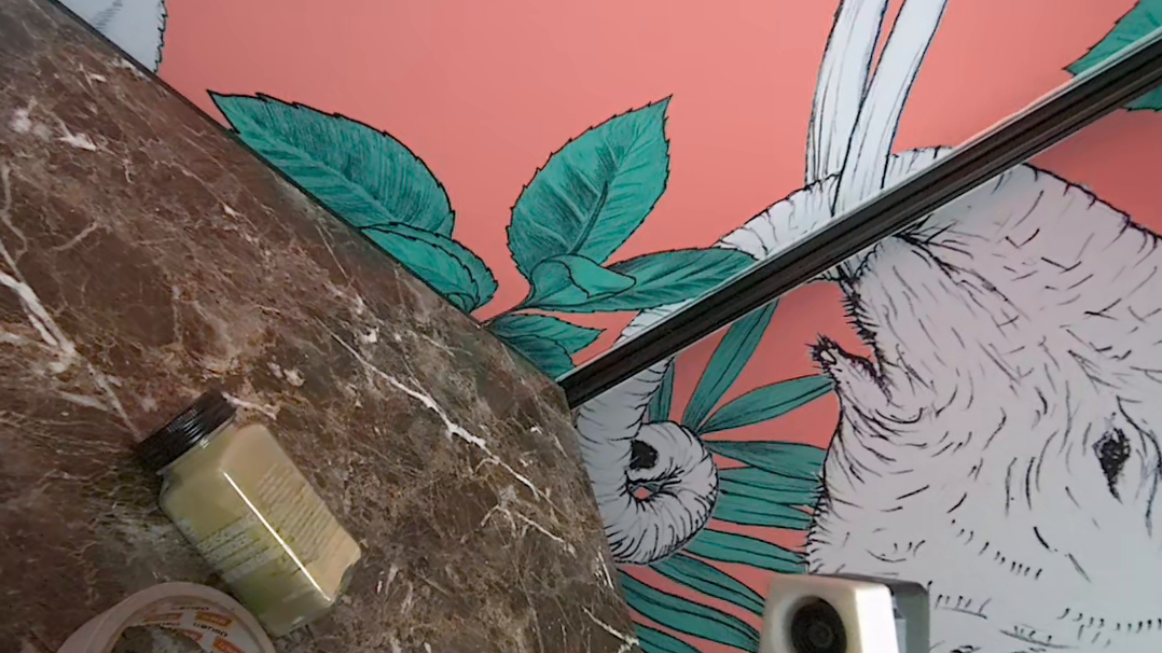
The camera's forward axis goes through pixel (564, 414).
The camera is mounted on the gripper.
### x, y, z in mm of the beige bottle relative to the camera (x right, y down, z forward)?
(-132, 41, 316)

